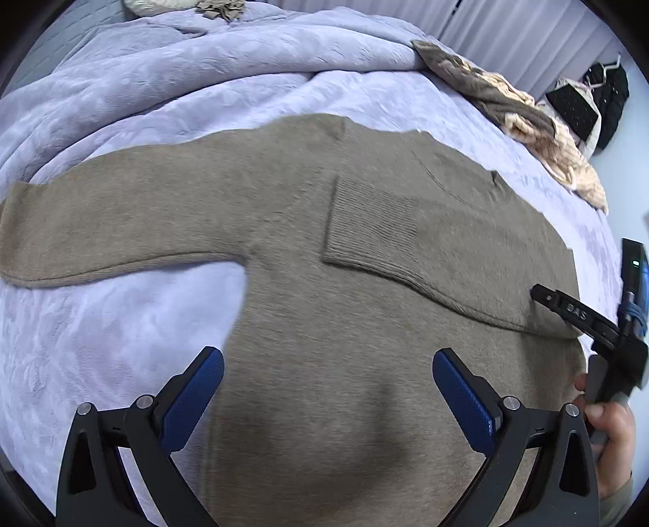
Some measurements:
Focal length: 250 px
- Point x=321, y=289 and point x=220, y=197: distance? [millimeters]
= 98
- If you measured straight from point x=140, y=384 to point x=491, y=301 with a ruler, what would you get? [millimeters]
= 282
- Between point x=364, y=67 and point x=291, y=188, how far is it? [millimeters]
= 371
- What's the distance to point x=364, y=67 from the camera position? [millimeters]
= 339
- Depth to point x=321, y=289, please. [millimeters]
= 164
